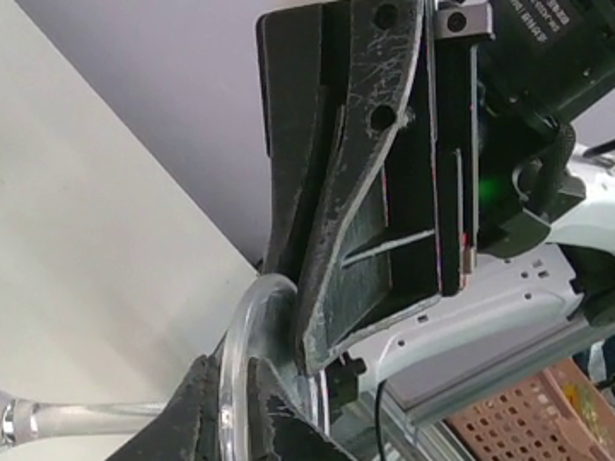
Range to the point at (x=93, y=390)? around 508 mm
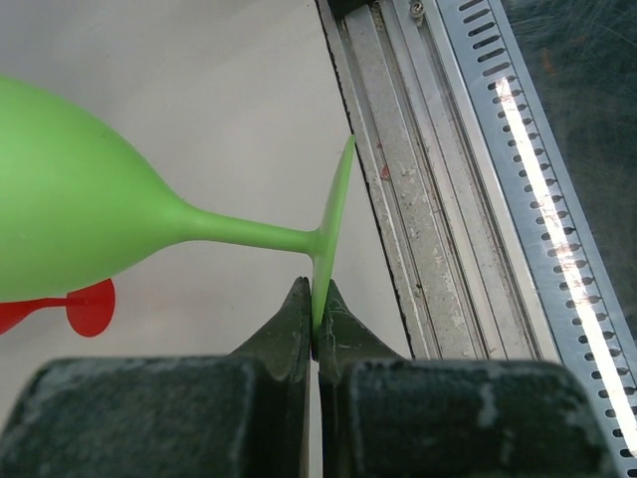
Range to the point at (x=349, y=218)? around 306 mm
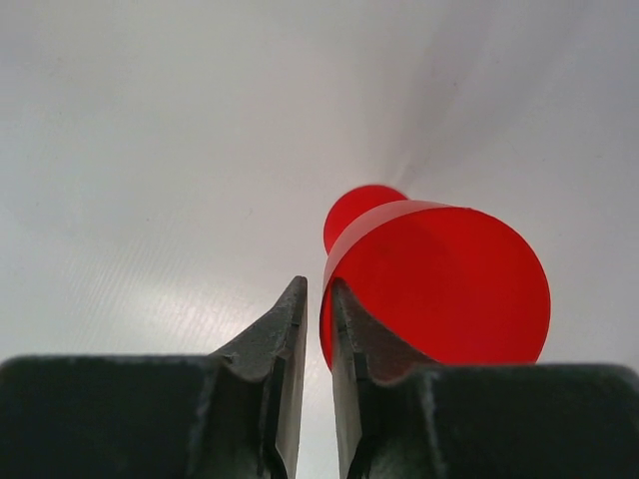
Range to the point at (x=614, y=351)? around 318 mm
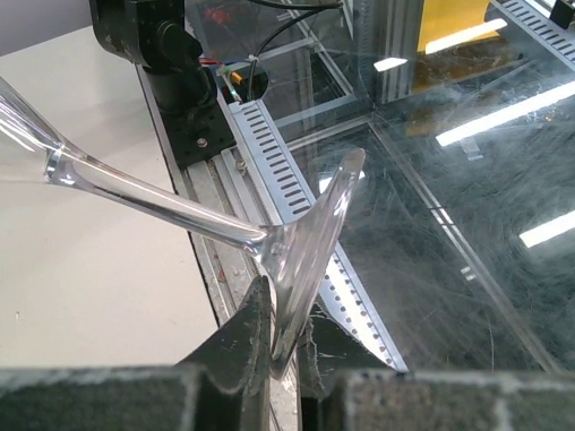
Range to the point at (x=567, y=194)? around 415 mm
